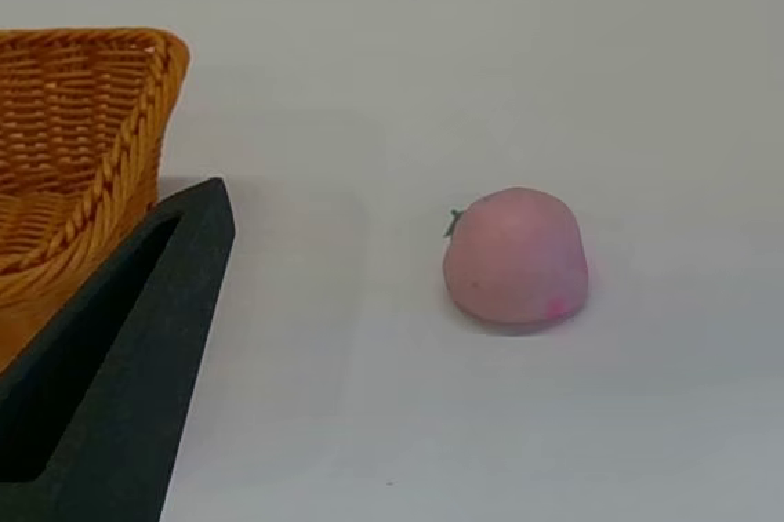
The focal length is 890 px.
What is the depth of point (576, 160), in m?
0.460
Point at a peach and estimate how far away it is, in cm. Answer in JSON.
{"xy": [514, 260], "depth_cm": 34.0}
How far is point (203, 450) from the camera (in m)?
0.320
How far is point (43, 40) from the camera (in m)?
0.416
